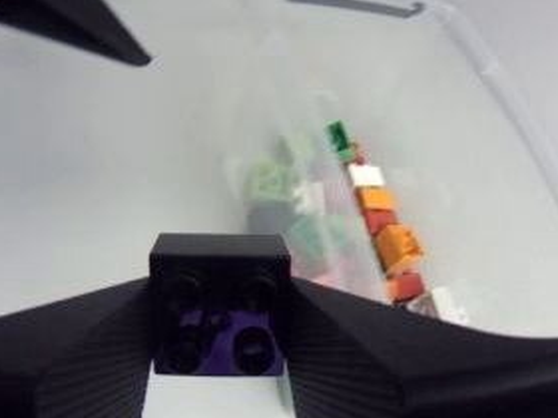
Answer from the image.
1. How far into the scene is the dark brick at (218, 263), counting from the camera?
Roughly 9.7 centimeters from the viewpoint.
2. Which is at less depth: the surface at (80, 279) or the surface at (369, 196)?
The surface at (80, 279), it seems.
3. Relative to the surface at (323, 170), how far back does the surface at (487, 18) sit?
About 40.0 centimeters.
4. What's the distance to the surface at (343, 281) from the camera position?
19.1 centimeters or so.
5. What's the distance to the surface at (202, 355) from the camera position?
Estimated at 9.6 centimeters.
